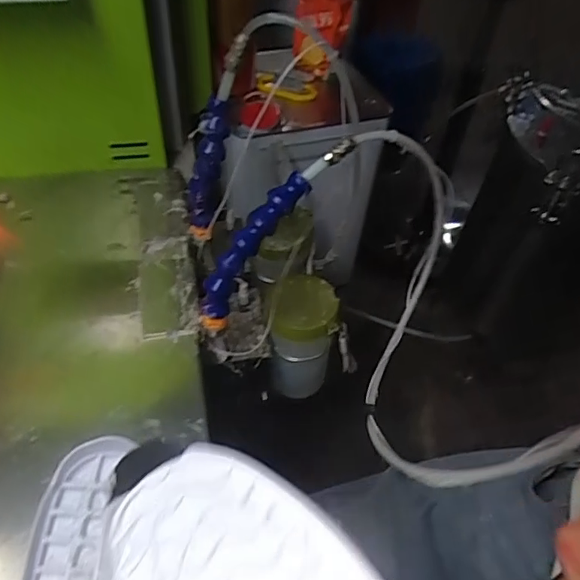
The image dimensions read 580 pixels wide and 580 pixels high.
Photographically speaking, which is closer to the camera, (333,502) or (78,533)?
(78,533)

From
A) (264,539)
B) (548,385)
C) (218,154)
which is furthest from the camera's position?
(548,385)

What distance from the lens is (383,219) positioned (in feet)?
4.70

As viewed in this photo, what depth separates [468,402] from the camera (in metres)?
1.20

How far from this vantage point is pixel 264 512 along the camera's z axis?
0.717 ft

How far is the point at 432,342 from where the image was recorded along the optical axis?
1.23m

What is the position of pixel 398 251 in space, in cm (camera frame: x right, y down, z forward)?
(30.4, -10.8, 143.5)

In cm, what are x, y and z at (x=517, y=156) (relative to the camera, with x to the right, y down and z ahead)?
(41.2, -24.2, 92.9)

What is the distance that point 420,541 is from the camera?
0.43 meters

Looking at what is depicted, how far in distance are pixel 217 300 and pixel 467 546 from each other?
28.9cm

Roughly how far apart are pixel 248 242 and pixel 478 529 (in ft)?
0.99

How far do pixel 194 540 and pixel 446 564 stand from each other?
0.29 metres

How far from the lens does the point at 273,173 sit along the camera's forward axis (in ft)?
2.25

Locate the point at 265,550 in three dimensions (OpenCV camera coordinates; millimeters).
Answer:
(-10, 107, 210)

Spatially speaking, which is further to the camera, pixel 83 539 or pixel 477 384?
pixel 477 384

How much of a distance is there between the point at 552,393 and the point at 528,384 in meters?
0.05

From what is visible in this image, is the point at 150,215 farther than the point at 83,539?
Yes

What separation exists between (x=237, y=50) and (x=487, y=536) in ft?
1.42

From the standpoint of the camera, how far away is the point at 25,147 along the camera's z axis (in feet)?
1.74

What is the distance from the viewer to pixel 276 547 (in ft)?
0.69

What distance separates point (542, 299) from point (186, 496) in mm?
1039

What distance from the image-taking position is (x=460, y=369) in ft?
4.02

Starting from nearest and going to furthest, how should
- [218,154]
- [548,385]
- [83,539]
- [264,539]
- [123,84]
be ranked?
[264,539] → [83,539] → [218,154] → [123,84] → [548,385]
